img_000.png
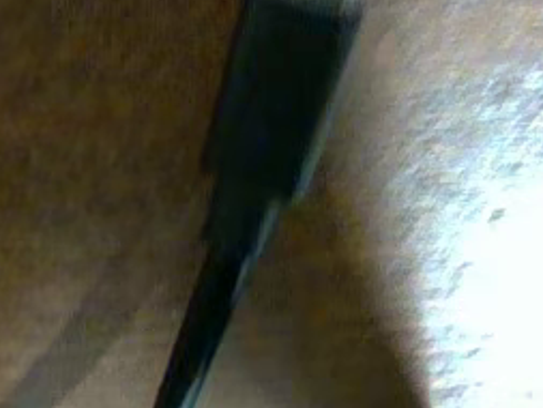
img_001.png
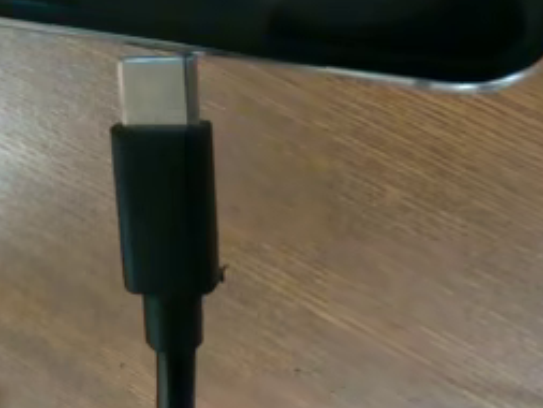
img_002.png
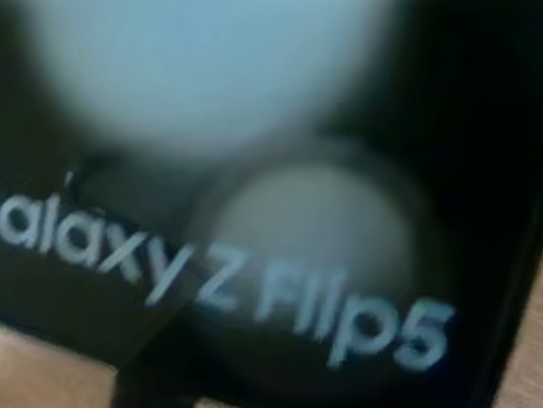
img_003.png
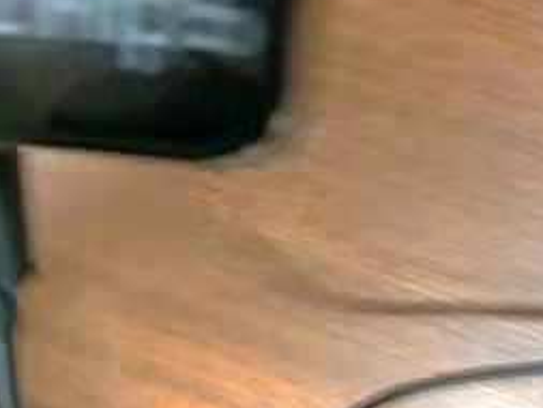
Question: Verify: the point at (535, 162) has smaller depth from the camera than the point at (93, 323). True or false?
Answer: True

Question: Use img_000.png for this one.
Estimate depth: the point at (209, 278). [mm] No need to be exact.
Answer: 80 millimeters

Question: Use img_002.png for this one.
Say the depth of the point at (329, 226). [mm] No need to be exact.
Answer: 70 millimeters

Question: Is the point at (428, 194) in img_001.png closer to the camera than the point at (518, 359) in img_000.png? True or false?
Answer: False

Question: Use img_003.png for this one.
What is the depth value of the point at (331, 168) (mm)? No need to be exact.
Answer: 273 millimeters

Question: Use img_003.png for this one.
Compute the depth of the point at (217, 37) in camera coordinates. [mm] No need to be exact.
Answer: 62 millimeters

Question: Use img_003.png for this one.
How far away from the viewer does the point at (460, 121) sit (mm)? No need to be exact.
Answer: 260 millimeters

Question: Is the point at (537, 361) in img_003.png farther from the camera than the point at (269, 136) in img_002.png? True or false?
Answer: True

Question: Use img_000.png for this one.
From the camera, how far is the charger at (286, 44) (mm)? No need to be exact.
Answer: 66 millimeters

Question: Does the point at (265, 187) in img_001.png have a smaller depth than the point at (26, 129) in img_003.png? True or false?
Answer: False

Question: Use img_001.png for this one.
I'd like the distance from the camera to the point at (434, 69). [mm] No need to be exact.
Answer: 65 millimeters

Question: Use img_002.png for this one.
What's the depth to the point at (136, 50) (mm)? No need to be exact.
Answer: 72 millimeters

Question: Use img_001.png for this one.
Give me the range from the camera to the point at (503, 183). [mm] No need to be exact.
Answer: 266 millimeters

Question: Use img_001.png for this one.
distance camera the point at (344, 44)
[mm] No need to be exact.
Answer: 66 millimeters

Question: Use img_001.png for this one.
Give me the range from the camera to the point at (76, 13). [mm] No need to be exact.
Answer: 66 millimeters

